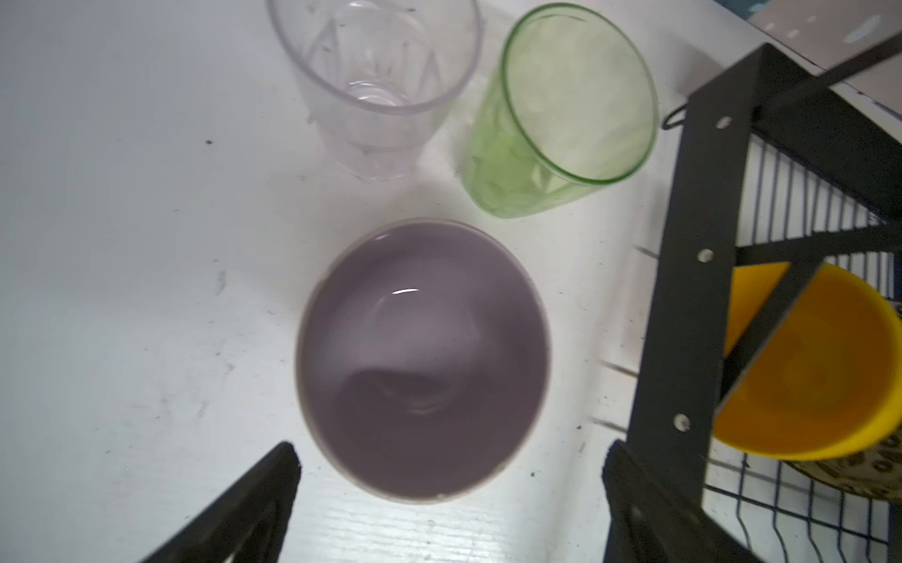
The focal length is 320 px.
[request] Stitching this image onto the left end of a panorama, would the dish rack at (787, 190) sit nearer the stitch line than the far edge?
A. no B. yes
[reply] B. yes
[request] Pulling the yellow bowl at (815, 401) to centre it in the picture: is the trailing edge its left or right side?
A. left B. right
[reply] B. right
